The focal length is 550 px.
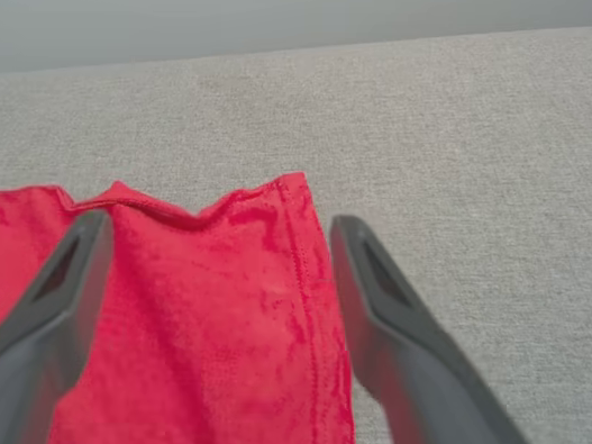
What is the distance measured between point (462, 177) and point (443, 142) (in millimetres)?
32

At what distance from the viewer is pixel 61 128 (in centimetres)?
37.8

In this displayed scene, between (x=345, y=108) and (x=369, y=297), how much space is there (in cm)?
30.7

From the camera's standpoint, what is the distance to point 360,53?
45.5 cm

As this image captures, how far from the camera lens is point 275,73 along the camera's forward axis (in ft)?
1.422

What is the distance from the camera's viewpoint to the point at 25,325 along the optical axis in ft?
0.246

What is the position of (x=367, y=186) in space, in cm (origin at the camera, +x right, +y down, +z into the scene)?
(3.9, -2.1, 32.3)

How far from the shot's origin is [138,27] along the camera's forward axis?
2.166ft

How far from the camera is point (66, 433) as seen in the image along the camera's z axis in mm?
220

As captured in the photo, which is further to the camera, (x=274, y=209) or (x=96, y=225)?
(x=274, y=209)

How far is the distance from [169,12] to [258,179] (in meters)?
0.411

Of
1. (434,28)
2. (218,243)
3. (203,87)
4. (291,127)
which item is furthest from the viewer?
(434,28)

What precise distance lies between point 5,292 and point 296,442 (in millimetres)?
164

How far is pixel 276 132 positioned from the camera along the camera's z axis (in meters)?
0.364

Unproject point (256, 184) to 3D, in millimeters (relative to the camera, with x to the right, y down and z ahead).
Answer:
(-23, -22, 325)

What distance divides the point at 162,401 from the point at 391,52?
33.4 cm

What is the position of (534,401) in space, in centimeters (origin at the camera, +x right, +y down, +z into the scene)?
(9.1, 6.9, 23.8)

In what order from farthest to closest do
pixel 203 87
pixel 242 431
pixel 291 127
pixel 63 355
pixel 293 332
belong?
pixel 203 87 > pixel 291 127 > pixel 293 332 > pixel 242 431 > pixel 63 355

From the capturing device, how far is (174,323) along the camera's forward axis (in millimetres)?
247

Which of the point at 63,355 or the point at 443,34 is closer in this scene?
the point at 63,355

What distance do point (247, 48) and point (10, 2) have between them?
1.030 feet

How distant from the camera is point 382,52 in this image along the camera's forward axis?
45.5cm

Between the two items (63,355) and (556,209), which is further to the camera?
(556,209)
